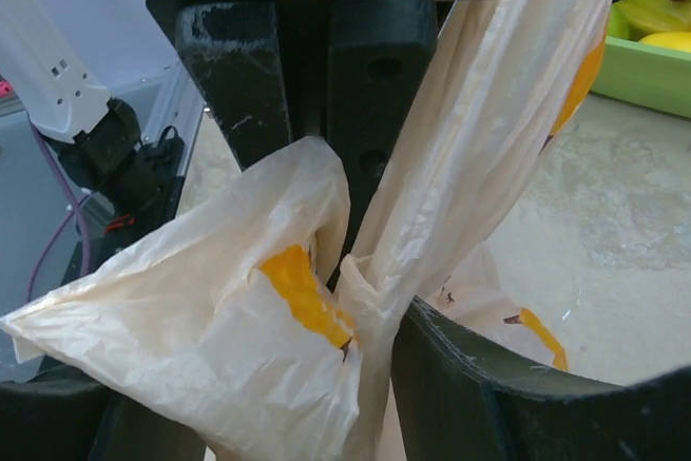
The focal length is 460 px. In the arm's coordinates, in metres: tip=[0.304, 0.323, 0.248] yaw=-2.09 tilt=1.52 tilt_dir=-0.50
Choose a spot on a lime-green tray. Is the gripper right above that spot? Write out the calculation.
Lime-green tray: pixel (690, 85)
Spot straight below the gripper: (405, 456)
Error right in the picture ≈ 0.269 m
Error up in the picture ≈ 0.238 m
Picture right, in the arm's axes = (cos(yaw), sin(yaw)) = (cos(-2.09), sin(-2.09)) = (-0.496, -0.868)
Picture up, in the arm's axes = (-sin(yaw), cos(yaw)) = (0.868, -0.496)
Move = error right × picture right + error up × picture up = 0.269 × (-0.496, -0.868) + 0.238 × (0.868, -0.496) = (0.073, -0.352) m
New position = tip + move = (0.304, 0.323) + (0.073, -0.352) = (0.377, -0.029) m
Distance to move = √(0.073² + (-0.352)²) = 0.359 m
Lined up (within 0.02 m)? 0.359 ≥ 0.02, so no
